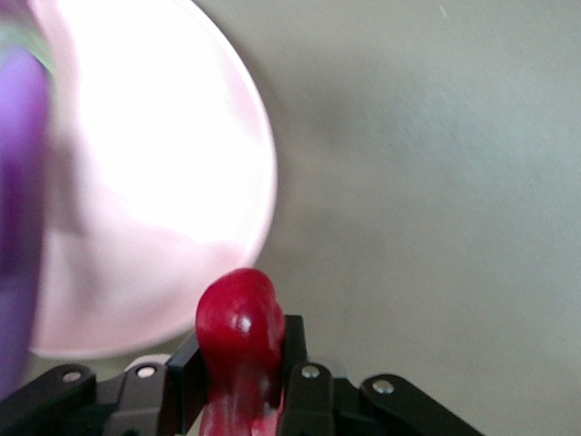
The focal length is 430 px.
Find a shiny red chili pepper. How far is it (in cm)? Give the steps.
Position in the image: (240, 321)
Edge pixels: (204, 360), (280, 361)
Apparent size = √((280 - 204)² + (361 - 360)²) = 76 px
Real size ≈ 2.3 cm
Depth = focal length × real size / apparent size = 430 × 2.3 / 76 = 13.0 cm
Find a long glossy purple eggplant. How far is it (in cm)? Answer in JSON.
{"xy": [1, 80], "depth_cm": 16.2}
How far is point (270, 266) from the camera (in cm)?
25.3
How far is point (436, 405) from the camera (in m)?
0.103
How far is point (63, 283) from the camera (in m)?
0.232
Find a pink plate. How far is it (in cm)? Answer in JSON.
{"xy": [161, 185], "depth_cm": 22.2}
